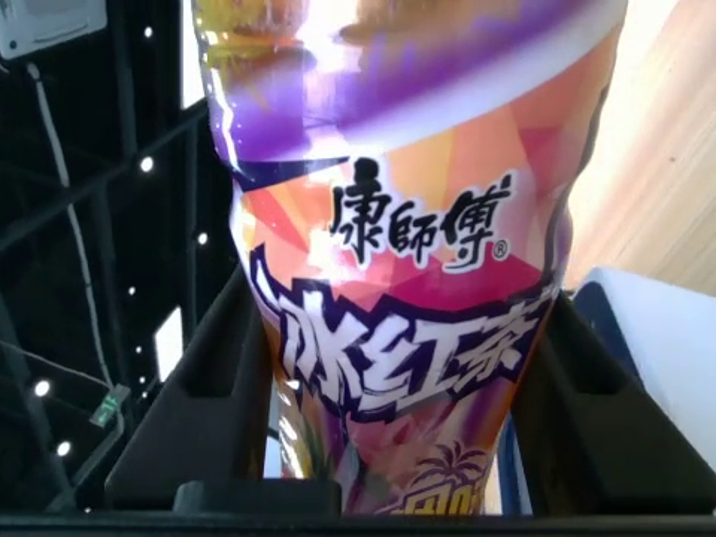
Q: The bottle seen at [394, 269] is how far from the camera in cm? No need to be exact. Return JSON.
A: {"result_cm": 7}
